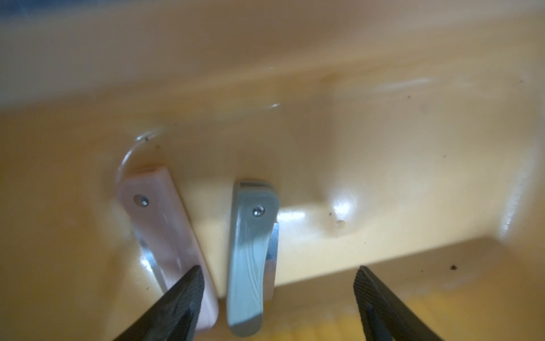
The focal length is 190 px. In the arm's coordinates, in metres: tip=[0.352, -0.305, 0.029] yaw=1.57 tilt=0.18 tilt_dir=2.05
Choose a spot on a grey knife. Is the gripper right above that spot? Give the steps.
Grey knife: at (249, 257)
Where the gripper would land: (273, 262)
Offset right in the image ≈ -0.013 m
Offset up in the image ≈ 0.010 m
Image right, in the arm's axes = (cos(yaw), sin(yaw)) = (cos(1.57), sin(1.57)) = (0.001, 1.000)
Image up, in the arm's axes = (-sin(yaw), cos(yaw)) = (-1.000, 0.001)
Move = offset right · image right + offset up · image up = -0.013 · (0.001, 1.000) + 0.010 · (-1.000, 0.001) = (-0.010, -0.013) m
New position = tip + move = (0.352, -0.305) + (-0.010, -0.013) = (0.342, -0.318) m
Distance to move = √((-0.010)² + (-0.013)²) = 0.016 m
Lined up (within 0.02 m)? 0.016 < 0.02, so yes
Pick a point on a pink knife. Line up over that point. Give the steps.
Pink knife: at (165, 224)
Where the gripper would land: (273, 262)
Offset right in the image ≈ -0.047 m
Offset up in the image ≈ 0.032 m
Image right, in the arm's axes = (cos(yaw), sin(yaw)) = (cos(1.57), sin(1.57)) = (0.001, 1.000)
Image up, in the arm's axes = (-sin(yaw), cos(yaw)) = (-1.000, 0.001)
Move = offset right · image right + offset up · image up = -0.047 · (0.001, 1.000) + 0.032 · (-1.000, 0.001) = (-0.032, -0.047) m
New position = tip + move = (0.352, -0.305) + (-0.032, -0.047) = (0.320, -0.352) m
Distance to move = √((-0.032)² + (-0.047)²) = 0.057 m
Lined up before moving (within 0.02 m)? 0.057 ≥ 0.02, so no
